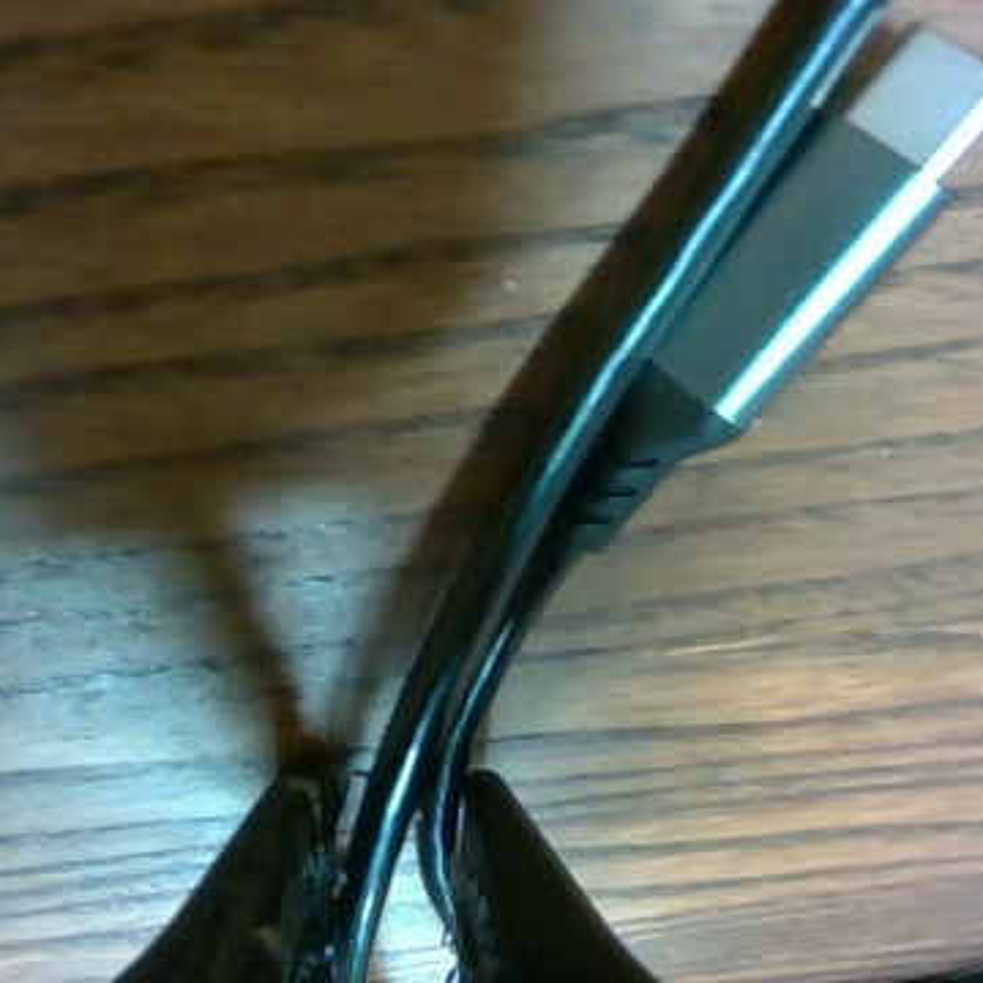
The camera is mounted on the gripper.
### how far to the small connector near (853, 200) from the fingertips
It's 7.2 cm.

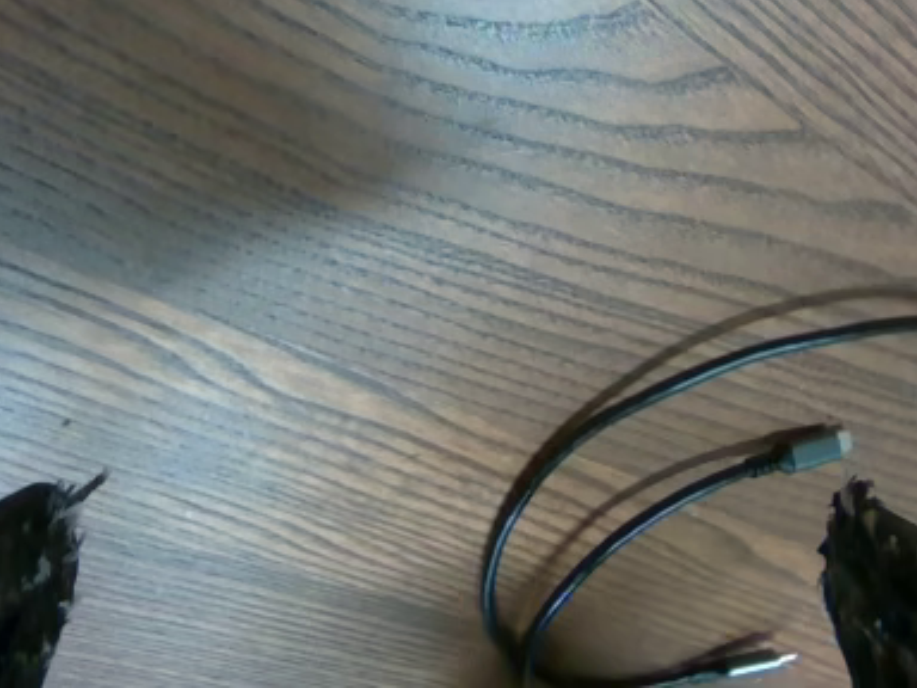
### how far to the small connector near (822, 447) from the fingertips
It's 22.2 cm.

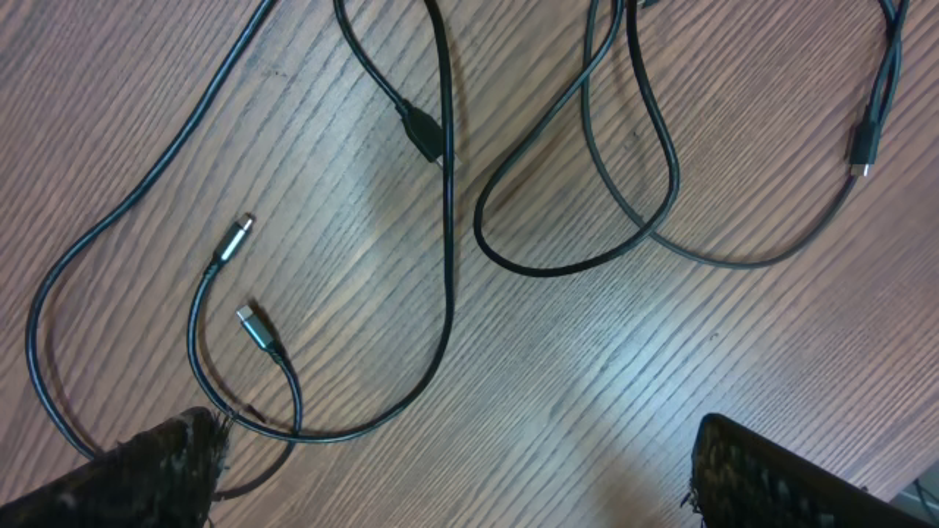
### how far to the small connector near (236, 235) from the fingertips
It's 22.7 cm.

